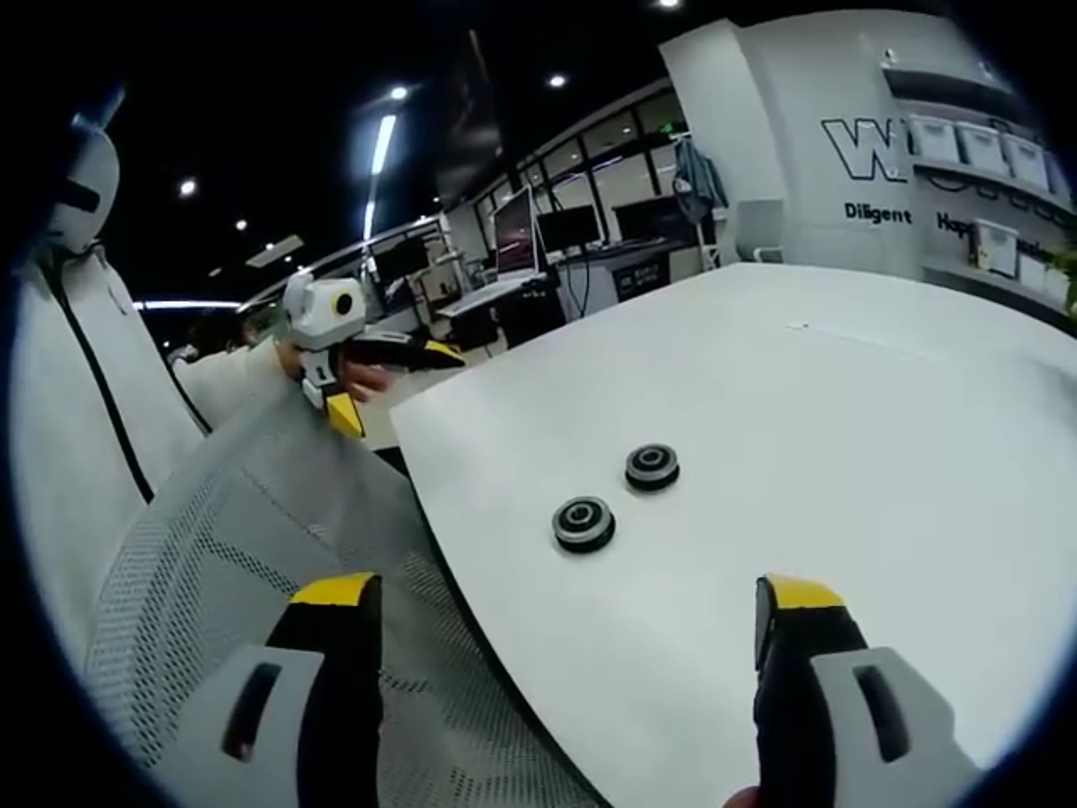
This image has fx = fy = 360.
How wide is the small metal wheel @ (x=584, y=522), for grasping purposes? 41 mm
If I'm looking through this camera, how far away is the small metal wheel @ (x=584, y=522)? 236 mm
